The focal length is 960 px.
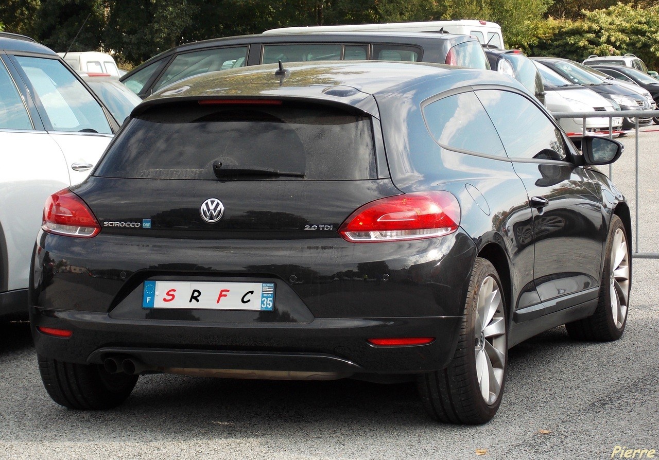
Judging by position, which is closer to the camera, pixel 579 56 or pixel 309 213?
pixel 309 213

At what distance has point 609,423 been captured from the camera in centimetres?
428

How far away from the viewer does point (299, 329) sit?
3.78 metres

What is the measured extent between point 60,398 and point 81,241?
0.88m

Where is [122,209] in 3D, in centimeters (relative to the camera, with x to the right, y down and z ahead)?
(-87, -9, 404)

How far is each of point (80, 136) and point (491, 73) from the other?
270 cm

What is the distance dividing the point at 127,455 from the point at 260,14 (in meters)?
40.7

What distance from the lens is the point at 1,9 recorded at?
42781mm

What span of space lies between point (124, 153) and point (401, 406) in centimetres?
176

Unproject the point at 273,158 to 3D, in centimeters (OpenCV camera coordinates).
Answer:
(-23, -30, 395)

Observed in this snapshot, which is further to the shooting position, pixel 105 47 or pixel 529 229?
pixel 105 47

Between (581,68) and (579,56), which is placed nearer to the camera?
(581,68)

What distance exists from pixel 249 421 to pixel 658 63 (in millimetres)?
46075

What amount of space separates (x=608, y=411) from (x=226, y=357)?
1.84m

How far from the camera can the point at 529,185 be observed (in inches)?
194

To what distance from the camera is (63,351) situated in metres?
4.14

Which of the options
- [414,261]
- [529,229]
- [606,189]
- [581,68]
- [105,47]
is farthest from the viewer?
[105,47]

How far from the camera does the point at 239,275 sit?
12.5 feet

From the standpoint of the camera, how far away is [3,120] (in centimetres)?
569

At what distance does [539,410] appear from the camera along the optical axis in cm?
449

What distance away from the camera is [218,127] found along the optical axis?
4.11 m

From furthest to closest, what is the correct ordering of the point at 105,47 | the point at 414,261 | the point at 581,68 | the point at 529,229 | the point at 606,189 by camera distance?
the point at 105,47
the point at 581,68
the point at 606,189
the point at 529,229
the point at 414,261

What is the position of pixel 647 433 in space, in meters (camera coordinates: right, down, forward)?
(1.37, 0.88, 4.12)
